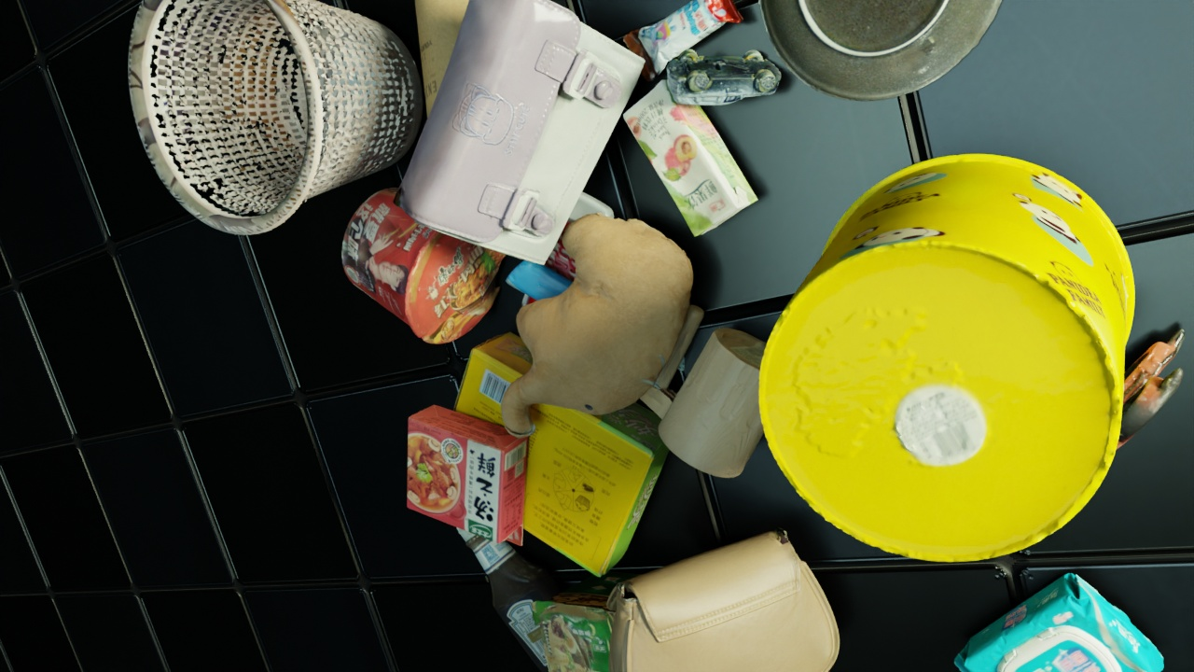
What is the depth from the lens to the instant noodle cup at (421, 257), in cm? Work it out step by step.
Edge pixels: (347, 225), (486, 313)
Physical span across the line of sight ≈ 15.9 cm
Apparent span = √((486 - 347)² + (313 - 225)²) = 165 px
Focal length ≈ 860 px
Distance from the camera = focal length · physical span / apparent span = 860 · 15.9 / 165 = 82.9 cm
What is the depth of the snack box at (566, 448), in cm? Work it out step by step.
Edge pixels: (456, 397), (646, 505)
Physical span across the line of sight ≈ 21.7 cm
Apparent span = √((646 - 456)² + (505 - 397)²) = 219 px
Distance from the camera = focal length · physical span / apparent span = 860 · 21.7 / 219 = 85.2 cm
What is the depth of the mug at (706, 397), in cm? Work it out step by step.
Edge pixels: (745, 332), (678, 458)
Physical span across the line of sight ≈ 12.5 cm
Apparent span = √((745 - 678)² + (458 - 332)²) = 143 px
Distance from the camera = focal length · physical span / apparent span = 860 · 12.5 / 143 = 75.2 cm
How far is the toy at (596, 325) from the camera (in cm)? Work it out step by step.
Edge pixels: (646, 222), (524, 435)
Physical span across the line of sight ≈ 21.6 cm
Apparent span = √((646 - 524)² + (435 - 222)²) = 245 px
Distance from the camera = focal length · physical span / apparent span = 860 · 21.6 / 245 = 75.8 cm
